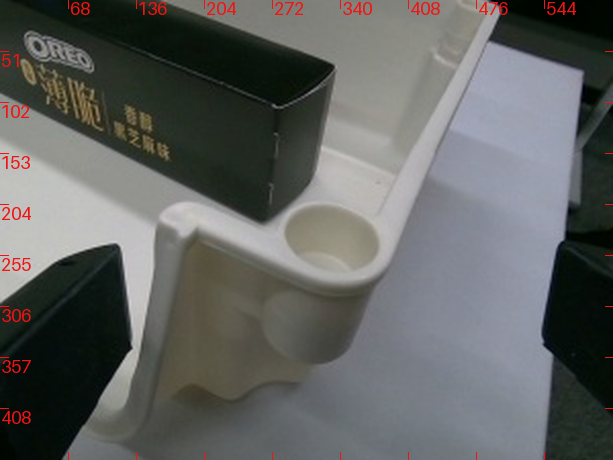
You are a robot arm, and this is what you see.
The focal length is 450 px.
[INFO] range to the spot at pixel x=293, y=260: 6.9 centimetres.
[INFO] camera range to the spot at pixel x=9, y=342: 5.7 centimetres.
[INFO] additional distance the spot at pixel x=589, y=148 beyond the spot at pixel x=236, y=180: 164.3 centimetres.
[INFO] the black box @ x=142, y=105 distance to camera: 17.8 centimetres.
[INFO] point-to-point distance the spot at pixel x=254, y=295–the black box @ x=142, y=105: 12.9 centimetres.
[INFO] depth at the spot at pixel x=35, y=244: 16.2 centimetres.
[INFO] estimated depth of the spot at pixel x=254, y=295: 8.1 centimetres.
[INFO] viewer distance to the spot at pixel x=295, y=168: 18.2 centimetres.
